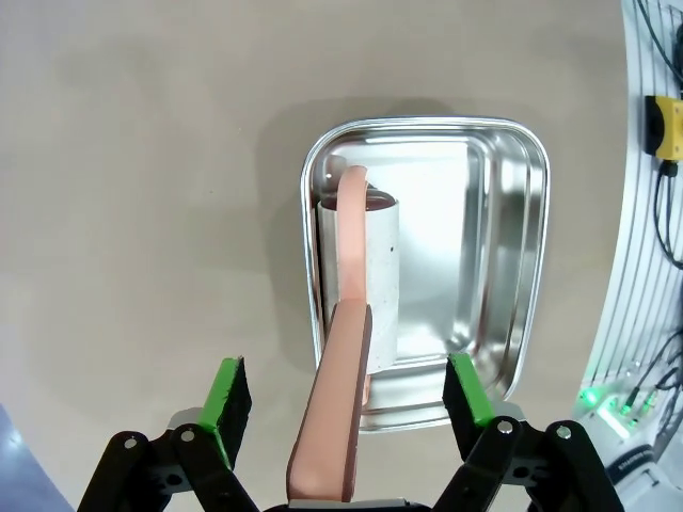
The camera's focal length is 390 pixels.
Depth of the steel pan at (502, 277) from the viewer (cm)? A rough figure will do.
About 23 cm.

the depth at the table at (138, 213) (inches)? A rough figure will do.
9 in, roughly.

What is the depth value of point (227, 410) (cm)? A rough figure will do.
Roughly 11 cm from the viewpoint.

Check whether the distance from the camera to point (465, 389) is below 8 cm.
No.

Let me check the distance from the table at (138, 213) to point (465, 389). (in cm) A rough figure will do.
21 cm or so.

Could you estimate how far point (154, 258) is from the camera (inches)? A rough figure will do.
9 in, roughly.

